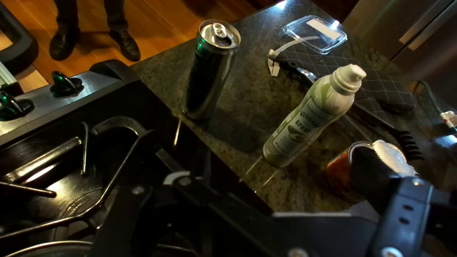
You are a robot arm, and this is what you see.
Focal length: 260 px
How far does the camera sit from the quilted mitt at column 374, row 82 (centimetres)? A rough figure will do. 62 cm
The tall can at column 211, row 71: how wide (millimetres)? 53 mm
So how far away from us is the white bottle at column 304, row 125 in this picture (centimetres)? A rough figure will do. 35 cm
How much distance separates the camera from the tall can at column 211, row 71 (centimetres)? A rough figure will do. 34 cm
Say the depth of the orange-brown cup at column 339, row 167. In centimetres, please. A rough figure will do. 44 cm
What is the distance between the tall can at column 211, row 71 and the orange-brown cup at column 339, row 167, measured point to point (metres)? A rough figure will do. 0.27 m
